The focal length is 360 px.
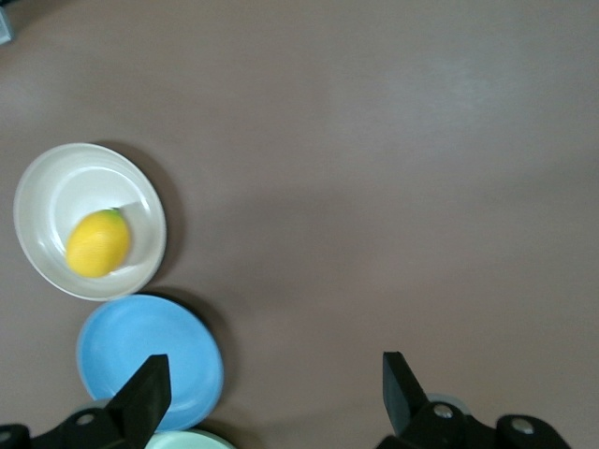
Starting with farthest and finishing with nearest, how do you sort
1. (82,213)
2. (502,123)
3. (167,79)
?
1. (82,213)
2. (167,79)
3. (502,123)

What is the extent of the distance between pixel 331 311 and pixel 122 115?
0.354 meters

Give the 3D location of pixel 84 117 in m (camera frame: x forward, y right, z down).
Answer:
(0.446, -0.270, -0.135)

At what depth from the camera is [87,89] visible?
17.31 inches

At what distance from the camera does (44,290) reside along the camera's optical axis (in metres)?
0.495

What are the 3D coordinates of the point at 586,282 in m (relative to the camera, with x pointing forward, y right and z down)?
(0.416, 0.330, 0.066)

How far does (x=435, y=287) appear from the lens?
1.431 feet

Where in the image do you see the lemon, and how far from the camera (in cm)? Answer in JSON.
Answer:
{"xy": [98, 243], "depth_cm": 41.6}

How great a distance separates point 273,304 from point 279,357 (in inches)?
2.93

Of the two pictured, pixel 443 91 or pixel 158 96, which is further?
pixel 158 96

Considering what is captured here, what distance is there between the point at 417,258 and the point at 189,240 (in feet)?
0.930

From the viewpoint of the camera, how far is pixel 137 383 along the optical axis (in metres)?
0.123

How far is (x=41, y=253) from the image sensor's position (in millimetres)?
461

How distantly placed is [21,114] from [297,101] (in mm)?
352

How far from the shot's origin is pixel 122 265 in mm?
461

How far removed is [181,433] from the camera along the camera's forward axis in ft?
1.596

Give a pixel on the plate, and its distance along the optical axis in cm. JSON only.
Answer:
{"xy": [51, 182], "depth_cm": 44.6}

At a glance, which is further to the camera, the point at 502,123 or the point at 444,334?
the point at 444,334

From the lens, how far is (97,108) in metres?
0.442
